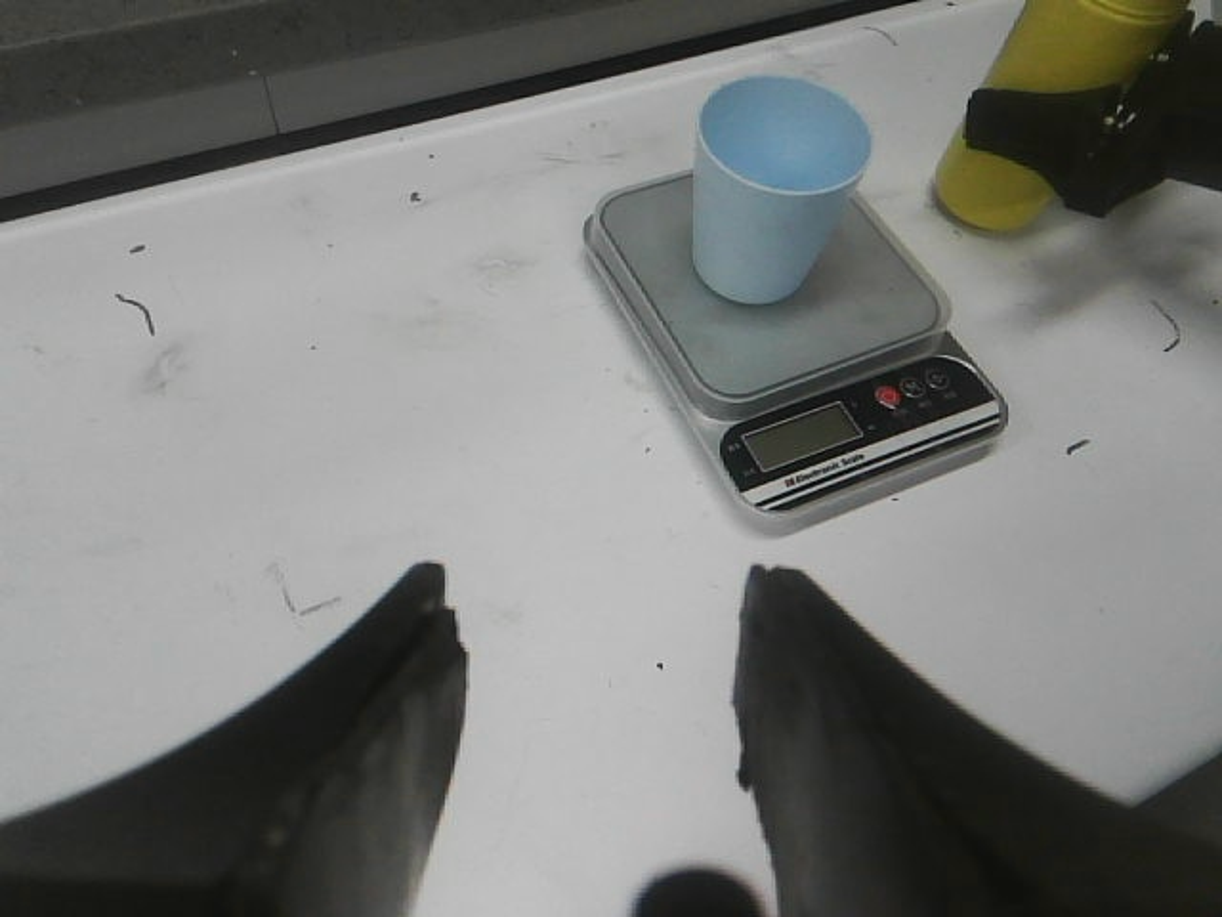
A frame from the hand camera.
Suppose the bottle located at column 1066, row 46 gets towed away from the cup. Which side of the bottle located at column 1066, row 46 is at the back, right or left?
Left.
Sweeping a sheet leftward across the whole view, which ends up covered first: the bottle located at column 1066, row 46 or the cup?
The bottle.
